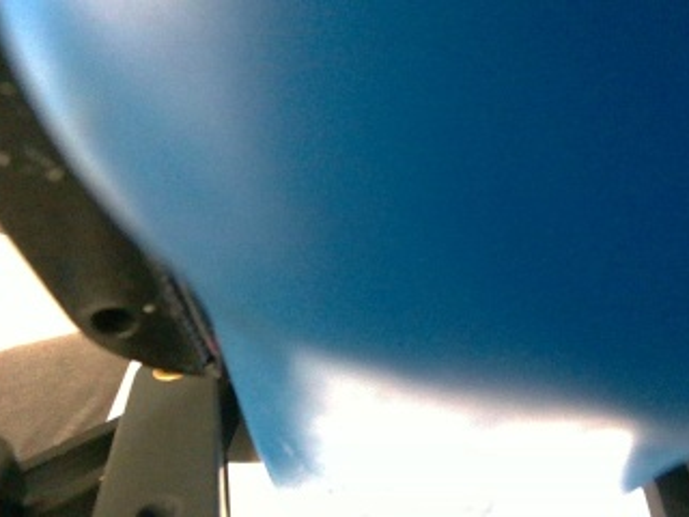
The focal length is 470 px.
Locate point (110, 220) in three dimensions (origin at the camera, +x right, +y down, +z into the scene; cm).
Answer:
(-2.4, -0.4, 5.0)

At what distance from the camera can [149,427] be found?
66 millimetres

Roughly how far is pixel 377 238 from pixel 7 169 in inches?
1.38

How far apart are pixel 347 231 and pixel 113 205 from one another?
0.02 m

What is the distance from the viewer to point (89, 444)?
0.07 meters

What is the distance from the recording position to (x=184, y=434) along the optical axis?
65 mm

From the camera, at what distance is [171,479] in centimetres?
6.0

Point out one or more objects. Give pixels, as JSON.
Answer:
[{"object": "blue skin", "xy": [513, 184]}]

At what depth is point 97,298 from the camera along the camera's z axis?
0.182ft

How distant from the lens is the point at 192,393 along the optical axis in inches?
2.77

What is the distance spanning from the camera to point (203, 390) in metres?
0.07

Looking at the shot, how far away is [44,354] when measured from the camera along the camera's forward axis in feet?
1.41

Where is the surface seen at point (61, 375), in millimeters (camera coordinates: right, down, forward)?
(-244, 102, 414)
